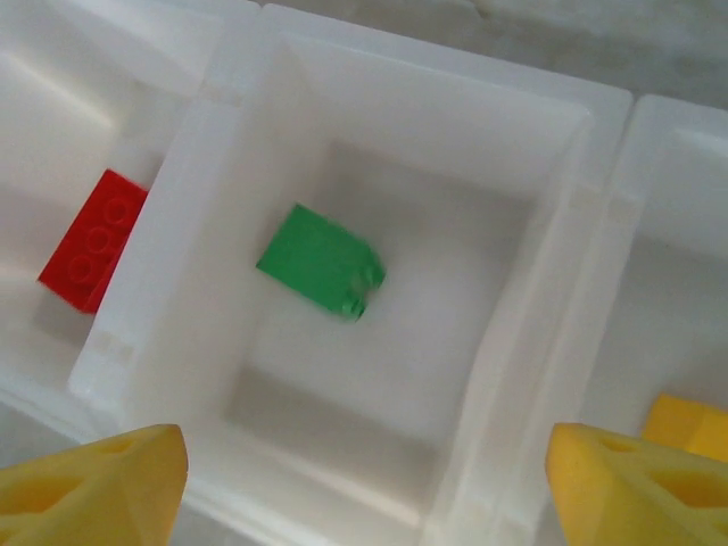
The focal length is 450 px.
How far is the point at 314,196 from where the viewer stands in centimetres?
21.7

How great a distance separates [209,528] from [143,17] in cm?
22.0

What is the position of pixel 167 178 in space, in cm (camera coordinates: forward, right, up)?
(14.6, -6.4, 3.3)

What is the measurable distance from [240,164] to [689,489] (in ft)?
0.468

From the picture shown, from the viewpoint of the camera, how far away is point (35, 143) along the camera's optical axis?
0.206 m

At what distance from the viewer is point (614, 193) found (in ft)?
0.398

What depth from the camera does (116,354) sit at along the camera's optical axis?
0.458 ft

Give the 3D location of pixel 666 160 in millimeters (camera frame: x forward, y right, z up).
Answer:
(129, 88, 34)

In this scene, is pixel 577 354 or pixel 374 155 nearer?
pixel 577 354

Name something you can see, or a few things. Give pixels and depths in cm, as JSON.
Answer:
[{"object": "tray", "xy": [569, 228], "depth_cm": 12.2}]

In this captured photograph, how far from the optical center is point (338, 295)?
0.579 feet

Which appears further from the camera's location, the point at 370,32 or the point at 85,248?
the point at 85,248

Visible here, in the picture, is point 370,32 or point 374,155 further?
point 374,155

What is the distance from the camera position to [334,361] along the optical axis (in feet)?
0.672

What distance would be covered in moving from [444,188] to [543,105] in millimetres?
80

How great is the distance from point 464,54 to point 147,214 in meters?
0.112

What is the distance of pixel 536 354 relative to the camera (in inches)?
4.65

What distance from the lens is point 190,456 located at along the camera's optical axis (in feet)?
0.565
